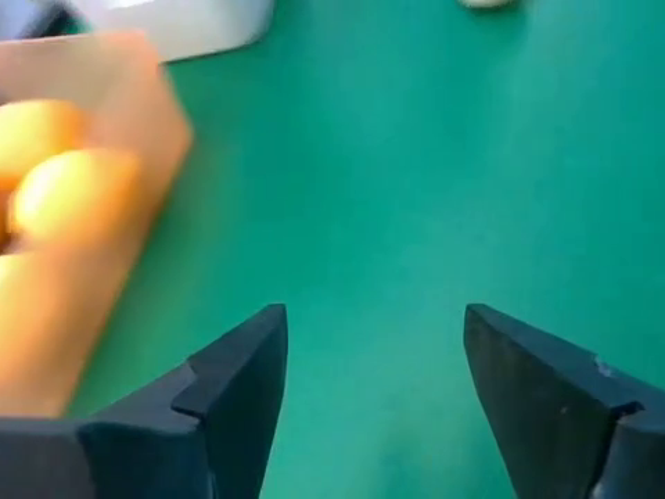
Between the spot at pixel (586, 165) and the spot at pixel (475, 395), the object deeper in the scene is the spot at pixel (586, 165).
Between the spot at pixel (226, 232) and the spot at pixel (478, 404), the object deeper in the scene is the spot at pixel (226, 232).
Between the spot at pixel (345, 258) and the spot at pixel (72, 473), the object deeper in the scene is the spot at pixel (345, 258).
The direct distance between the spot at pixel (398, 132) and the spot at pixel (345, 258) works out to 82 millimeters.
